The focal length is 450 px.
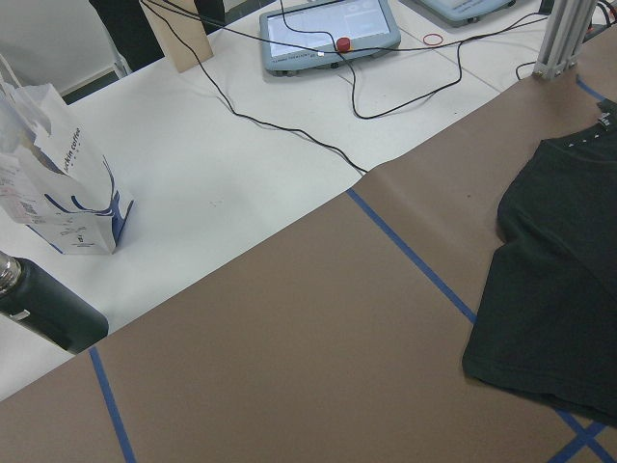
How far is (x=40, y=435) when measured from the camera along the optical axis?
52.1cm

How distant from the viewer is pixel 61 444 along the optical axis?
51.3cm

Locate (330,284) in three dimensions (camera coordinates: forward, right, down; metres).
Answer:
(0.571, 0.027, 0.064)

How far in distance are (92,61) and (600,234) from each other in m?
2.23

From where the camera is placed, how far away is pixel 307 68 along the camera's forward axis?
0.98m

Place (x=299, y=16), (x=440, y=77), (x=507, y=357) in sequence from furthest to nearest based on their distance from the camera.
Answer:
(x=299, y=16)
(x=440, y=77)
(x=507, y=357)

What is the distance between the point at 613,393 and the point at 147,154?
0.85m

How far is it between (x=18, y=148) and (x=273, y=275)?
0.35 metres

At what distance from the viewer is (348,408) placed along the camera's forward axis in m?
0.49

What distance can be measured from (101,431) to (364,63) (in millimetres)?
831

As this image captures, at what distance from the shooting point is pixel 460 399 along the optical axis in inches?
18.70

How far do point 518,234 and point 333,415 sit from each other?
315 millimetres

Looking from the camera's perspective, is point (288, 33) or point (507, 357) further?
point (288, 33)

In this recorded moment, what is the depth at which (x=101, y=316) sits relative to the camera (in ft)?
2.27

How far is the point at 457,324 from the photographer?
520 millimetres

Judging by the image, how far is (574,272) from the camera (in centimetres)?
53.0

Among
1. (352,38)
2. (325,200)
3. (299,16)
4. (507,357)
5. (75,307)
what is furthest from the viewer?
(299,16)

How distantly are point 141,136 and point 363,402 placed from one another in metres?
0.73

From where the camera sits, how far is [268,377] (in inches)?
20.43

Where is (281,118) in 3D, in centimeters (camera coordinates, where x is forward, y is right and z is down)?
(91.1, -5.5, -23.6)

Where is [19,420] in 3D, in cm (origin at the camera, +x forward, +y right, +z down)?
(53.5, -34.7, 22.3)

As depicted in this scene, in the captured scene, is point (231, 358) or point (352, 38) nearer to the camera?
point (231, 358)

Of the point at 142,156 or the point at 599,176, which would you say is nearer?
the point at 599,176
